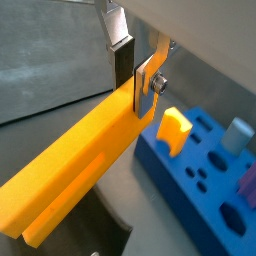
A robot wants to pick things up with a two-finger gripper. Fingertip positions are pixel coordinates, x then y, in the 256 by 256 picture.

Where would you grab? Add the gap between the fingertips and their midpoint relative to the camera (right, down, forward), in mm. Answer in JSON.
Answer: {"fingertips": [[155, 119], [190, 151]], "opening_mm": 83, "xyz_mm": [93, 10, 308]}

